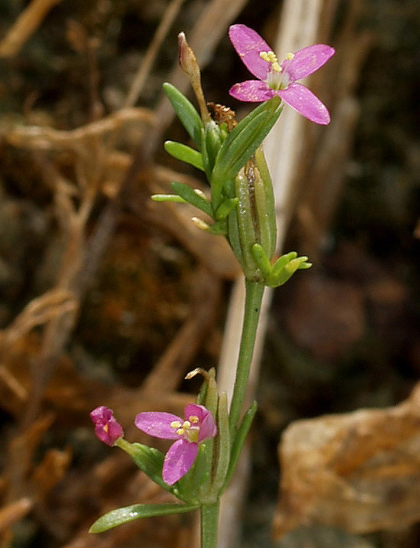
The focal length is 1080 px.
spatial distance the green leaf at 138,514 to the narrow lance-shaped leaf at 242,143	3 cm
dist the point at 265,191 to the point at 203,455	2 cm
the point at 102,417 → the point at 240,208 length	2 cm
